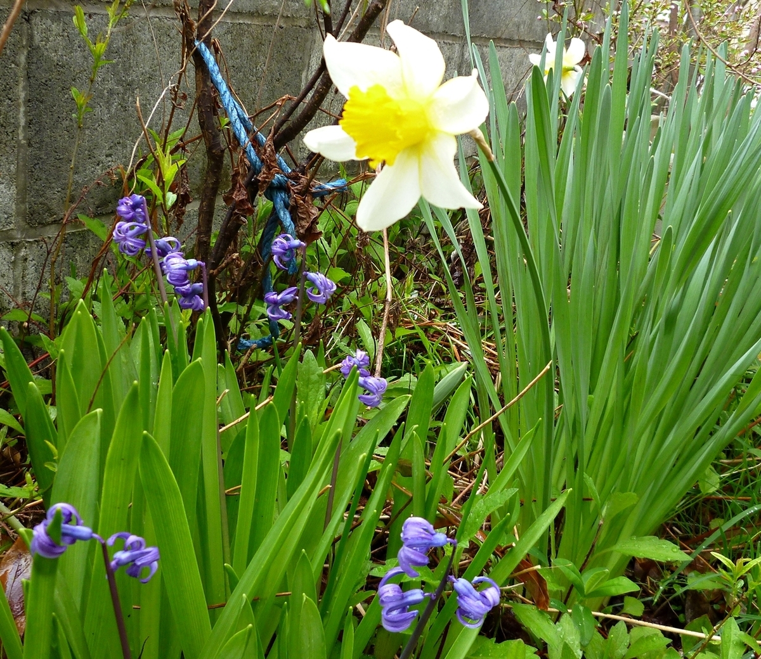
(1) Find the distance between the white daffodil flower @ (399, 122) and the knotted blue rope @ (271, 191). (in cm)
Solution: 33.9
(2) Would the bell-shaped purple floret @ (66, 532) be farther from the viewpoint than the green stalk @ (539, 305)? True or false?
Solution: False.
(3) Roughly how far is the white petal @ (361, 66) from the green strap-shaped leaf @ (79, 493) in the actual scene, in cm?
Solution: 24.8
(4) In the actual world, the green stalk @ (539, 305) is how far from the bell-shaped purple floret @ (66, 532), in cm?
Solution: 28.4
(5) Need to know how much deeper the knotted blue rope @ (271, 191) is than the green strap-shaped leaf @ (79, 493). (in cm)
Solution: 30.7
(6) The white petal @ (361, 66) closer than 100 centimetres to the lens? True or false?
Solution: True.
